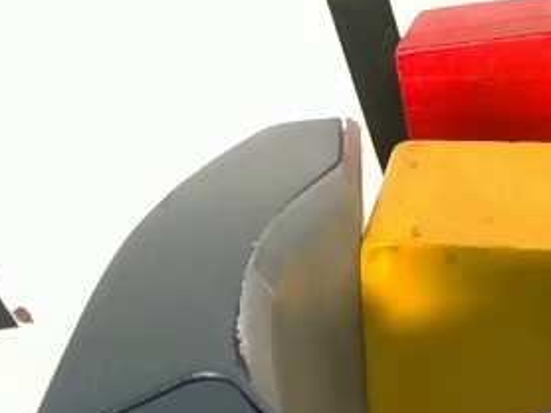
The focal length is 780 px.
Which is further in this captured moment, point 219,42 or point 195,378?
point 219,42

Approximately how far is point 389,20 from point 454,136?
0.05 metres

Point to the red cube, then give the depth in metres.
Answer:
(488, 64), 0.177 metres

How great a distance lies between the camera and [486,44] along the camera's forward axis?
0.576 feet

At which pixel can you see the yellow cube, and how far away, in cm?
(496,290), 11.0 cm

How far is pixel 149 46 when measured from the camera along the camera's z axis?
248 millimetres

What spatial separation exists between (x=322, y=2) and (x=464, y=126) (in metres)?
0.06

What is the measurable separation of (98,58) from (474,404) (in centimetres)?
18.1

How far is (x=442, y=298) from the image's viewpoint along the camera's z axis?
0.11m

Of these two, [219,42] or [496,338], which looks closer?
[496,338]

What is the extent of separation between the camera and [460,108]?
183 millimetres

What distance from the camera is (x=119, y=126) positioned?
26.6cm

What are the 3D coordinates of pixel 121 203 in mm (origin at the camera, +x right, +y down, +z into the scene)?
(-53, -1, 281)

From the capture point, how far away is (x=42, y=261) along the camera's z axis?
0.31m

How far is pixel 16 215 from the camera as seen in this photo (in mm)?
299

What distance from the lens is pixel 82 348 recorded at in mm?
83

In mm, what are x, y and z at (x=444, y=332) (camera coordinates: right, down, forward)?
(26, 19, 114)

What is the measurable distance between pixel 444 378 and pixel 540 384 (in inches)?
0.57

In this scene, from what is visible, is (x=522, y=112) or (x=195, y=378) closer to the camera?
(x=195, y=378)
